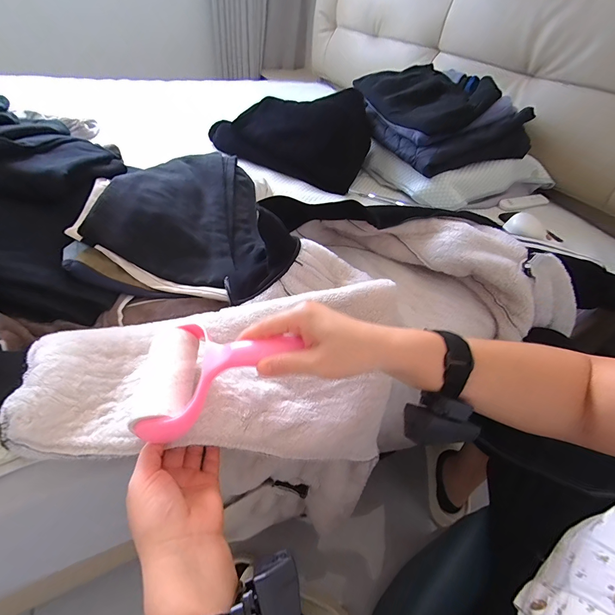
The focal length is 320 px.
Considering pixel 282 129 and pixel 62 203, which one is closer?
pixel 62 203

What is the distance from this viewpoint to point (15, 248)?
0.41m

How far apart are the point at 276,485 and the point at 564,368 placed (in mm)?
384

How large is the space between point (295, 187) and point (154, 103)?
1.18m

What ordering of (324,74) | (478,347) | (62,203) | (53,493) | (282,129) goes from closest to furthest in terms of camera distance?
(478,347) → (53,493) → (62,203) → (282,129) → (324,74)

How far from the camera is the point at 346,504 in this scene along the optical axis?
0.45m

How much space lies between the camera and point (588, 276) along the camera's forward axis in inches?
24.18

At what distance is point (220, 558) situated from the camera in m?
0.24

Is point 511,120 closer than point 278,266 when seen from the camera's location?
No

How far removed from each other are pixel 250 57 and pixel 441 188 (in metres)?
2.14

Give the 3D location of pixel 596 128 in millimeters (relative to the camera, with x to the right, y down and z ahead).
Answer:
(662, -410, 728)

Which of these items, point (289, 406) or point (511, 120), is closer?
point (289, 406)

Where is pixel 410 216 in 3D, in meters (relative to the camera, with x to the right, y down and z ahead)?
(0.189, -0.167, 0.585)

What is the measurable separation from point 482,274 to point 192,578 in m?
0.54

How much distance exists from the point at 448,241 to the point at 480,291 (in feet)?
0.36

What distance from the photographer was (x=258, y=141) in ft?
3.13

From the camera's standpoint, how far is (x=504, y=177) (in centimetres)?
83.9

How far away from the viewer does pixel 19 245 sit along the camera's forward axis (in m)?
0.41

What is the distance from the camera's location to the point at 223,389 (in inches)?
13.49

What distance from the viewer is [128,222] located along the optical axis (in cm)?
49.6

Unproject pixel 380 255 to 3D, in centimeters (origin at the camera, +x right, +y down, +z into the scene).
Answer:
(14.5, -10.3, 63.0)

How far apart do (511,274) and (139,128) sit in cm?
177.6

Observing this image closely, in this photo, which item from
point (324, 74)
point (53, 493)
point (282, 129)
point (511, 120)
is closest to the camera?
point (53, 493)
